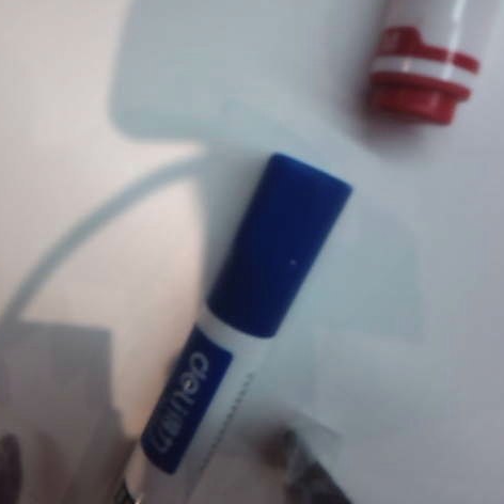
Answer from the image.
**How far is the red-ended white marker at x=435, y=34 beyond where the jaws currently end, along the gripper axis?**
17 mm

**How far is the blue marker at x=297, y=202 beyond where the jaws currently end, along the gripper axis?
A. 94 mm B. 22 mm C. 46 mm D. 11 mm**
D.

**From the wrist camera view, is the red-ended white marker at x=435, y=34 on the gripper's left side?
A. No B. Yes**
A.

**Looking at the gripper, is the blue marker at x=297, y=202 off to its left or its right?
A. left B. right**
B.

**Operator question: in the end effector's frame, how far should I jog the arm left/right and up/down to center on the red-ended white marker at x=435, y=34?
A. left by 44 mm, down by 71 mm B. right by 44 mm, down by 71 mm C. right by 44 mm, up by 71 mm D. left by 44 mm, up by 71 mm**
C.

